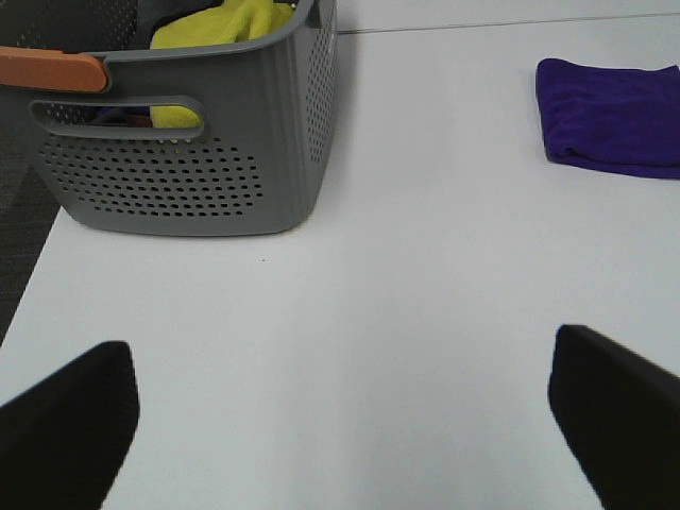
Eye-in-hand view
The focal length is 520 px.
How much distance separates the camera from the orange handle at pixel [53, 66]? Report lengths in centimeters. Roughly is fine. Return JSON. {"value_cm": 33}
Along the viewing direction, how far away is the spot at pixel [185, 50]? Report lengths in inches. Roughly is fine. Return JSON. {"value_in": 13}
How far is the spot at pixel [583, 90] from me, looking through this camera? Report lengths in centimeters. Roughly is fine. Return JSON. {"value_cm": 55}
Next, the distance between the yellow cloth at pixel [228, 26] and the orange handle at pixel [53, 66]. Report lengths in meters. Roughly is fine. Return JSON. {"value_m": 0.19}
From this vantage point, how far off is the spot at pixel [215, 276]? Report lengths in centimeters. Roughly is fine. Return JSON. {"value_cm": 44}
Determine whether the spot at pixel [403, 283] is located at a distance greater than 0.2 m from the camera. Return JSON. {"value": true}
